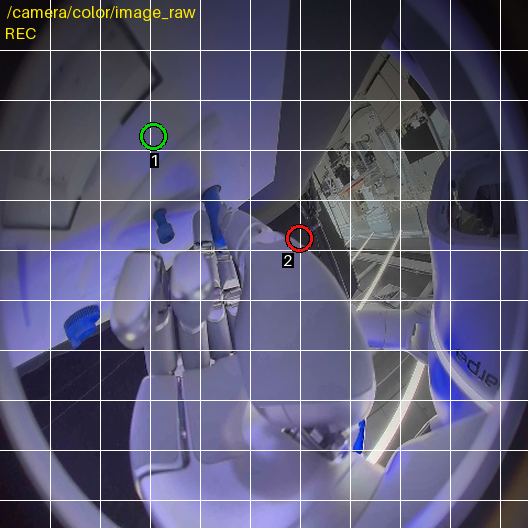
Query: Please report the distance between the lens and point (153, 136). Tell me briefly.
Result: The range from the camera to point (153, 136) is 5 centimeters.
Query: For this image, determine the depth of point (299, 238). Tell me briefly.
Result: The camera sees point (299, 238) at a depth of 65 centimeters.
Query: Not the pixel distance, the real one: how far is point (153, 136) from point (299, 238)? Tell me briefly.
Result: The 3D distance between point (153, 136) and point (299, 238) comes to 65 centimeters.
